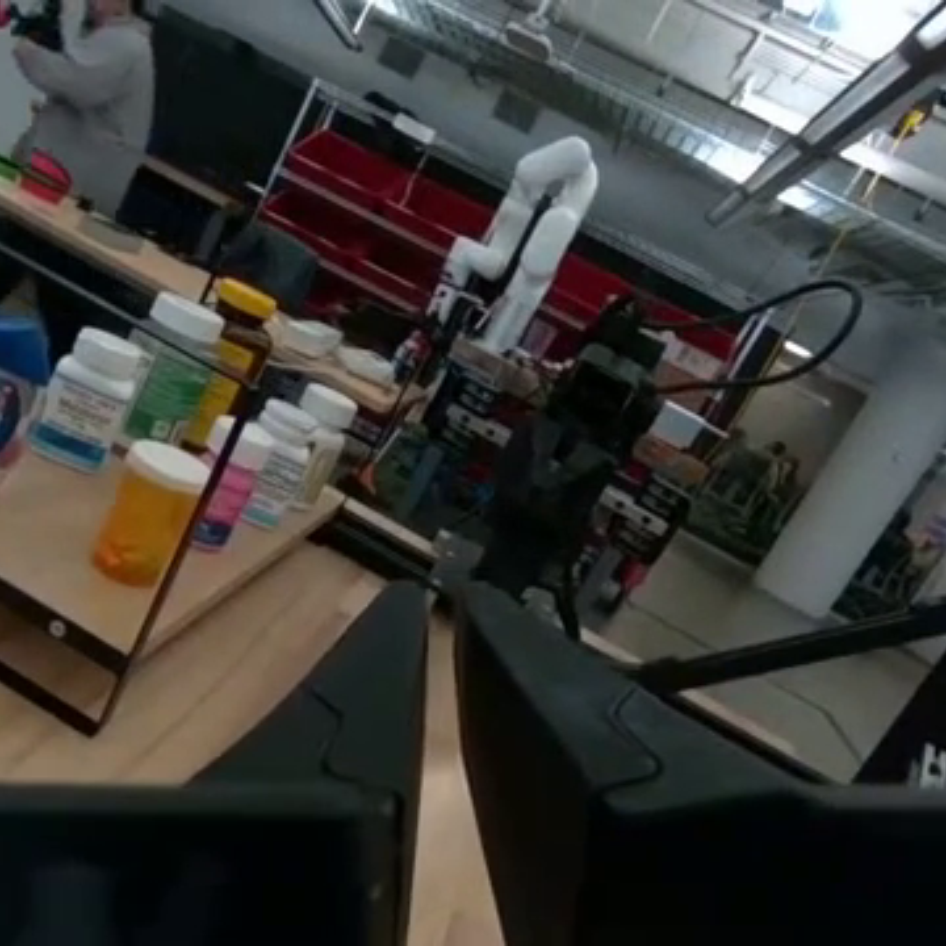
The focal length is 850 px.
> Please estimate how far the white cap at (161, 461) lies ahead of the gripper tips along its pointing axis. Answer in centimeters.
30.7
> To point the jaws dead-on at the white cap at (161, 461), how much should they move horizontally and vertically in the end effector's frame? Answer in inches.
left by 4.6; down by 3.2
